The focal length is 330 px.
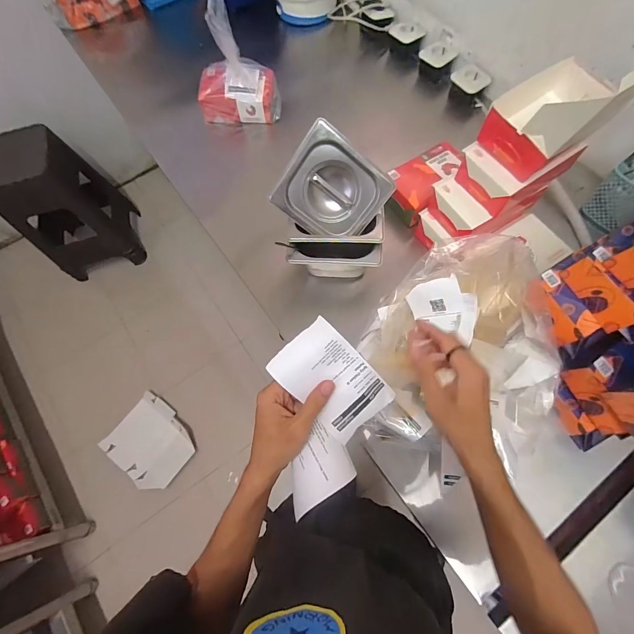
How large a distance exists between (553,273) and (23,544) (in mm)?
1510

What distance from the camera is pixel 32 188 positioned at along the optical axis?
1.271 meters

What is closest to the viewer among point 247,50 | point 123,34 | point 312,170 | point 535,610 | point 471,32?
point 535,610

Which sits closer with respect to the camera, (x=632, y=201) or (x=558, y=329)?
(x=558, y=329)

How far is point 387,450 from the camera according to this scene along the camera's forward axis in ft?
1.854

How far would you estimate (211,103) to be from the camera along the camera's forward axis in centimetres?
84.6

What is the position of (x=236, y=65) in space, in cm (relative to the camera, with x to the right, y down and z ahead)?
(-18.9, -59.8, 79.6)

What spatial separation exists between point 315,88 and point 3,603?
6.468 ft

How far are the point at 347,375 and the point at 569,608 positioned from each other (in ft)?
0.911

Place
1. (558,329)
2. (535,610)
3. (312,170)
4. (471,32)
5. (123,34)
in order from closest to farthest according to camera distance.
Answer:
(535,610), (558,329), (312,170), (471,32), (123,34)

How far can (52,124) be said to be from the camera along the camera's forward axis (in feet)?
6.730

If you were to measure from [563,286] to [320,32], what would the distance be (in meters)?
1.080

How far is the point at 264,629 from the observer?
0.853ft

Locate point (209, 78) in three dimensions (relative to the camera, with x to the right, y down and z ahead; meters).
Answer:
(-0.270, -0.600, 0.842)

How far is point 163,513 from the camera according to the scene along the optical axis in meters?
1.244

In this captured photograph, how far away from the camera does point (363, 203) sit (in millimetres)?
611

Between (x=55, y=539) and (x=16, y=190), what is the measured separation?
1.226 m

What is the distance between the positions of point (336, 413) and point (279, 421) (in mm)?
60

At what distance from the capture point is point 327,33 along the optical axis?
1.044m

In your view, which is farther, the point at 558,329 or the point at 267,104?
the point at 267,104

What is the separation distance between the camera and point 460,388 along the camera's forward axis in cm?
29.9

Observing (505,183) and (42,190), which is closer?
(505,183)

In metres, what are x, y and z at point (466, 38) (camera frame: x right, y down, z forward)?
(0.391, -0.728, 0.858)
